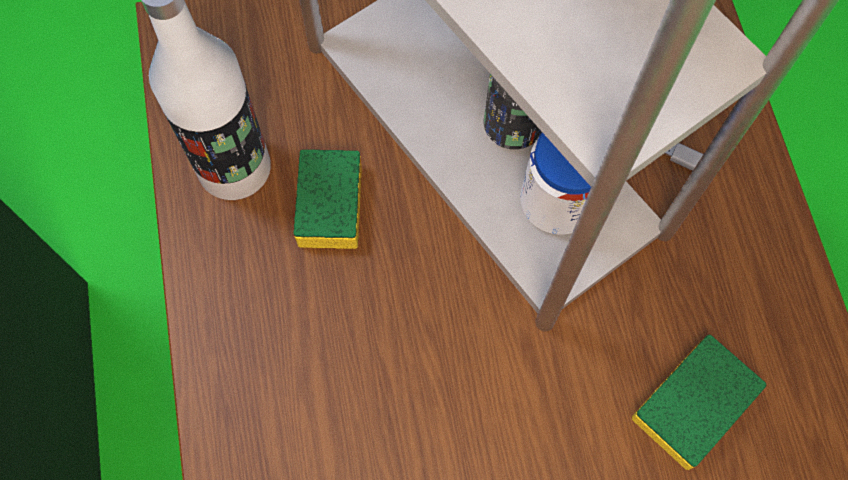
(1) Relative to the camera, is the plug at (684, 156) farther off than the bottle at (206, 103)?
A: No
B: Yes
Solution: B
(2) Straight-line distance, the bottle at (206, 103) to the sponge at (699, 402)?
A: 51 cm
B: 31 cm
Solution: A
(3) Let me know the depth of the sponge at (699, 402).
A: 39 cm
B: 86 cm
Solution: B
